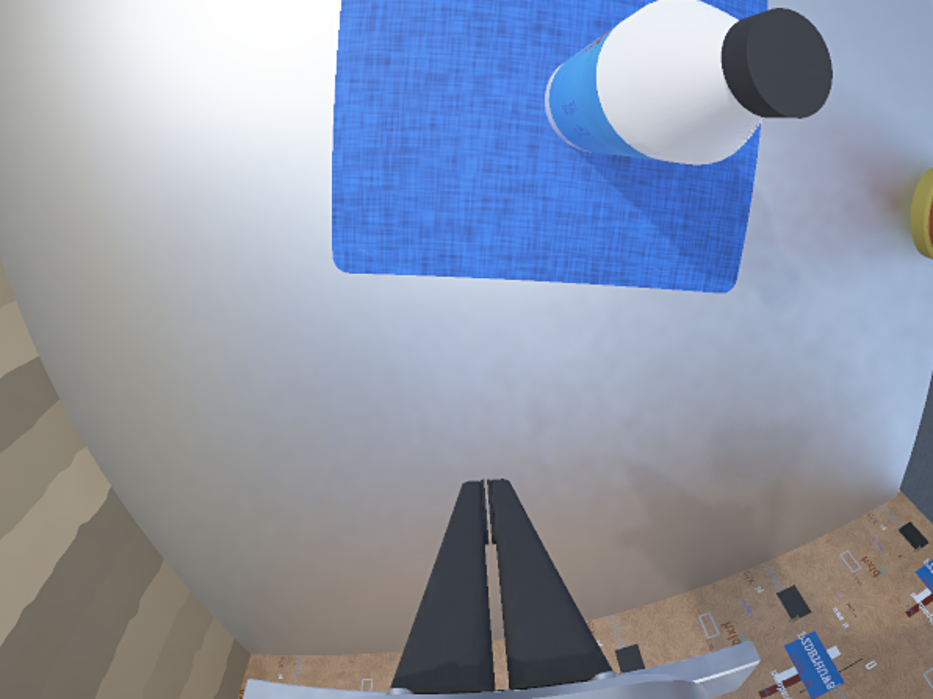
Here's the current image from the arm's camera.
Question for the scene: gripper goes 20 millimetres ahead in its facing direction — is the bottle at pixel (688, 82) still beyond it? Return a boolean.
True
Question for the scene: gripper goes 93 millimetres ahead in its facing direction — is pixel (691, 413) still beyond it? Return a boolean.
True
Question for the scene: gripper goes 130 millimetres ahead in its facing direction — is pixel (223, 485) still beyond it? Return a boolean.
True
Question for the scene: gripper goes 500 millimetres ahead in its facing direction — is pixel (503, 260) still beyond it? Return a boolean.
False
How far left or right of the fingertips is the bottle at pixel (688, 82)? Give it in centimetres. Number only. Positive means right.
+6.2
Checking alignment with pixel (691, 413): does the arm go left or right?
right
